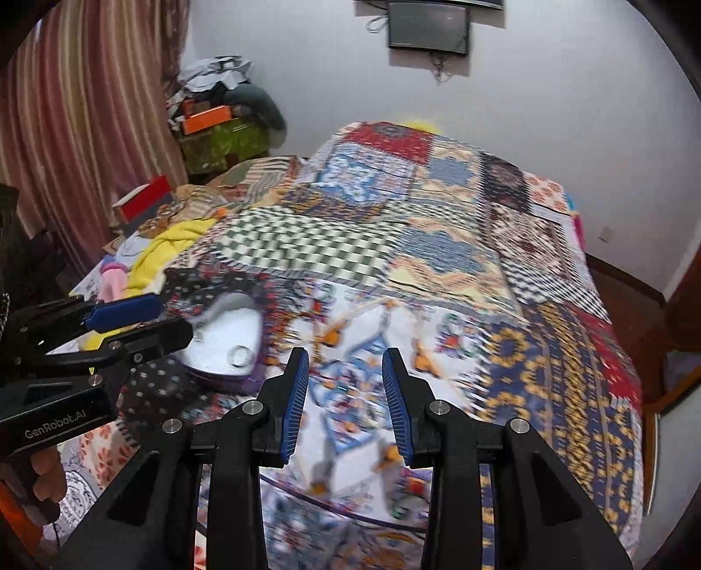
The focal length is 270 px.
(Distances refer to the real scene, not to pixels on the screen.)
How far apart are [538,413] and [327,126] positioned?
5.538ft

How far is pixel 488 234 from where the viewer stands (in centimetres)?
48.3

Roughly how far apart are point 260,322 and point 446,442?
0.703 ft

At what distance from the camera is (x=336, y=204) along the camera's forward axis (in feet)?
1.82

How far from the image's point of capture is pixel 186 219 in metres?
0.75

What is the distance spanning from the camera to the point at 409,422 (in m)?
0.07

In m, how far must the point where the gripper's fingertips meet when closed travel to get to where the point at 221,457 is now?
0.08

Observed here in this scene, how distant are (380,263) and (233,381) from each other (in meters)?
0.20

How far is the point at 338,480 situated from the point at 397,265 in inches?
8.89

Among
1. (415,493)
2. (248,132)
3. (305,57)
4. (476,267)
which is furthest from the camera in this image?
(248,132)

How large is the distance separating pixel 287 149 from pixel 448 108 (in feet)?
3.55

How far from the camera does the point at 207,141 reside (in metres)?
1.27

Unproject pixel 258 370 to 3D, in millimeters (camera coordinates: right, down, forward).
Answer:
(-73, 71, 223)

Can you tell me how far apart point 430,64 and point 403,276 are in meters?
1.33

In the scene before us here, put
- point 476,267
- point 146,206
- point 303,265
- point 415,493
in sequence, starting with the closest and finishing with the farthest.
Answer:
point 415,493
point 303,265
point 476,267
point 146,206

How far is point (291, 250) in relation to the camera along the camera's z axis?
0.33 m

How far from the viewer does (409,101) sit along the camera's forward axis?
44.70 inches

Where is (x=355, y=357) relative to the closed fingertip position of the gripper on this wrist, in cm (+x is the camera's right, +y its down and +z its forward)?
(1.2, 2.4, 11.3)

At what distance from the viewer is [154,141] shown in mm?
1244

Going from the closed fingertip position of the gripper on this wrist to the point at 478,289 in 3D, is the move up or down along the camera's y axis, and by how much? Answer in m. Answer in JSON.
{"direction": "up", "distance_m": 0.038}

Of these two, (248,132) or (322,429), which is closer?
(322,429)

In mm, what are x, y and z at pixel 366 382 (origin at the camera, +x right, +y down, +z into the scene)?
(22, 82, 230)

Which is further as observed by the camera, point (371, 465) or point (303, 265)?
point (303, 265)

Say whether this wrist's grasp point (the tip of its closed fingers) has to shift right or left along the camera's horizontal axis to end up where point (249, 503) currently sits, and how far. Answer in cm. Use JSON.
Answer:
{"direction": "left", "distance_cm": 2.1}

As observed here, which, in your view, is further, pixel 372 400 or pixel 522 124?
pixel 522 124

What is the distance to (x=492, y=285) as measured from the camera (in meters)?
0.31

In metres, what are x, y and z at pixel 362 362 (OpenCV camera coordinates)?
(0.019, 0.065, 0.239)
